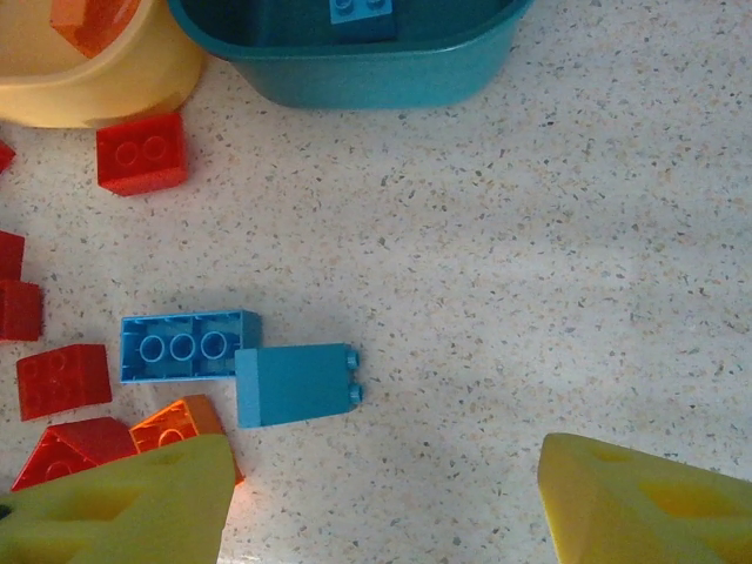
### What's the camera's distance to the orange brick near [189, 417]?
roughly 21.1 centimetres

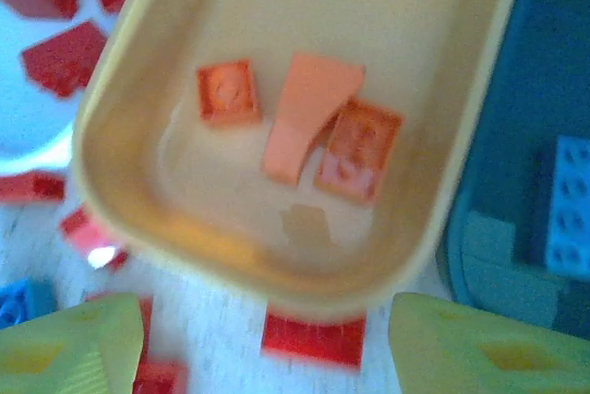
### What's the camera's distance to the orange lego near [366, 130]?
roughly 21.9 centimetres

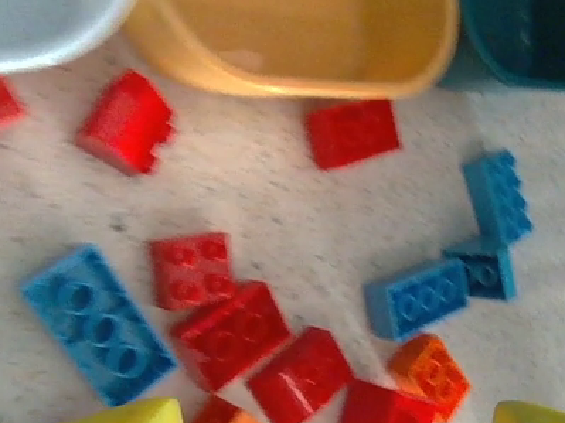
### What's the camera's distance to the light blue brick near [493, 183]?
roughly 36.8 centimetres

